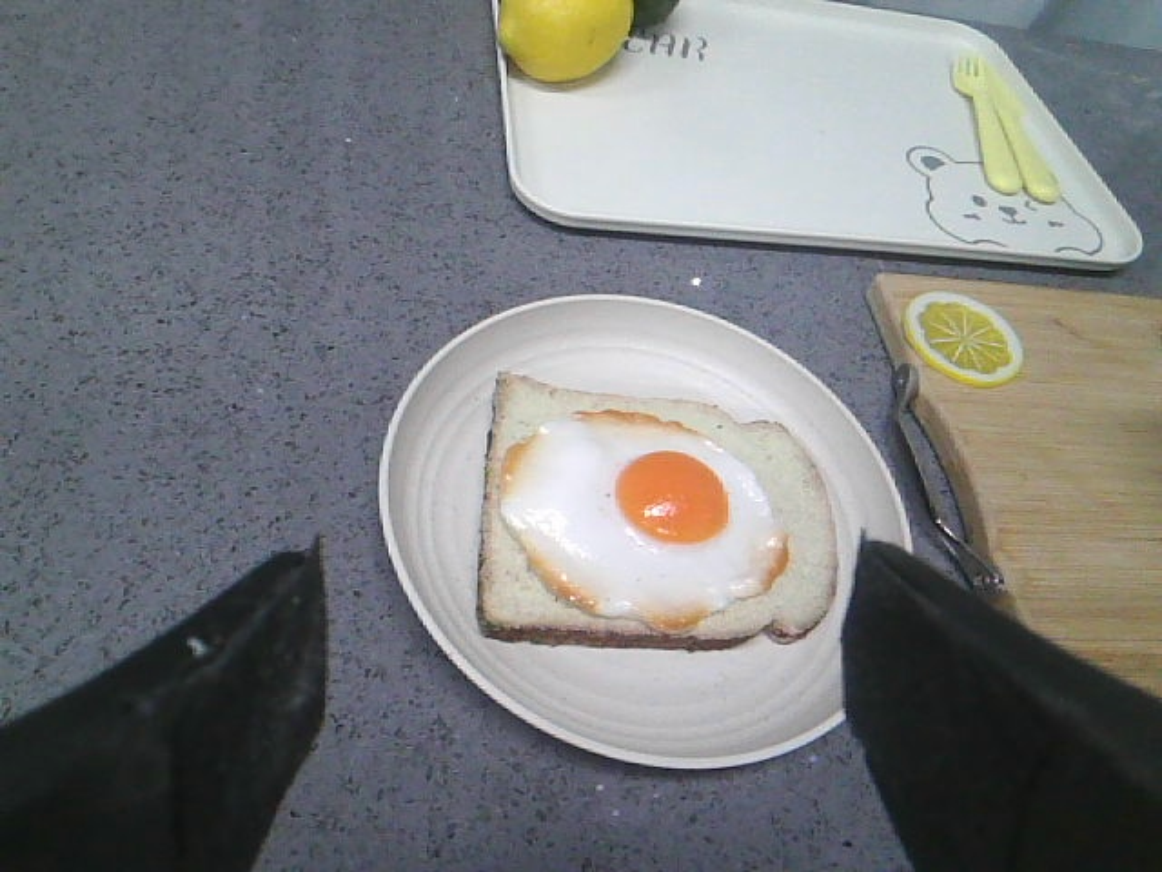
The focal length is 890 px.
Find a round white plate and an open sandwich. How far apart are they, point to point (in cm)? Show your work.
Round white plate: pixel (438, 493), depth ≈ 32.8 cm
Open sandwich: pixel (654, 518), depth ≈ 31.6 cm
Difference in the image plane ≈ 7.9 cm
Depth difference = 32.8 - 31.6 = 1.2 cm
Total distance = sqrt(difference in the image plane^2 + depth difference^2) = sqrt(7.9^2 + 1.2^2) = 8.0 cm
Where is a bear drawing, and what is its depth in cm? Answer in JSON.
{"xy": [1003, 202], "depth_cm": 53.8}
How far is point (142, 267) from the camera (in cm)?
37.6
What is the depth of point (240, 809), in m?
0.084
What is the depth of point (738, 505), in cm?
32.8
